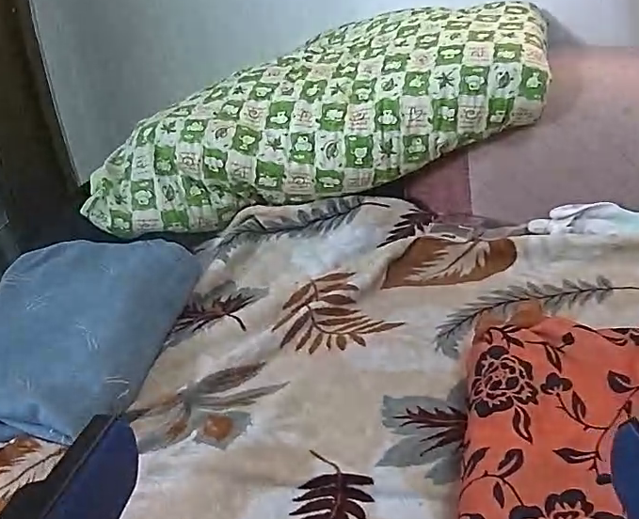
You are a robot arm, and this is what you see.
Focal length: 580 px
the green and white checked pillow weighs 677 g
In terms of depth, which comes first from the camera: the surface at (329, 369) or the surface at (106, 73)? Tell me briefly.
The surface at (329, 369), by the look of it.
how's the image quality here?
it's a bit soft and grainy, but the lighting is good enough to make out the patterns.
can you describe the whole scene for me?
a cream blanket with brown and grey leaf prints is spread out over what looks like a bed. a long green and white checked pillow lies across the back, with a blue cushion or folded cloth on the left and an orange one with a black floral print on the right. two dark blue gripper tips poke in at the bottom left and right edges.
Which is nearer to us in this shot, the surface at (241, 396) or the leaf-print blanket @ (279, 457)? Answer in a sentence.
The leaf-print blanket @ (279, 457) is closest.
how far the leaf-print blanket @ (279, 457) from the surface at (586, 473)
Answer in a sentence.
The distance is about 253 mm.
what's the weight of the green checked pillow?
677 g
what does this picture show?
it shows a leaf-patterned blanket with a few colourful pillows or cloths on it, seen from a gripper's camera.
Work out how far the surface at (14, 400) is from the camera's viewpoint. Answer in a sentence.
The surface at (14, 400) sits about 511 mm away.
